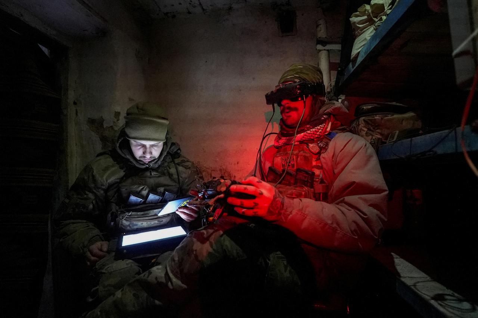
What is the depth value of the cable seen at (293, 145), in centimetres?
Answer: Close to 86.6 cm.
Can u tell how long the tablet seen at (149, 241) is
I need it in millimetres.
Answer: Somewhere around 250 mm.
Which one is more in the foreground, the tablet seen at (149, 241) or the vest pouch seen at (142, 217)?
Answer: The tablet is in front.
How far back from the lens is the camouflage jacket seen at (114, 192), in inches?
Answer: 41.6 in, roughly.
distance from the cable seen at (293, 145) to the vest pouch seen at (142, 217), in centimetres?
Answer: I'd say 64.9 cm.
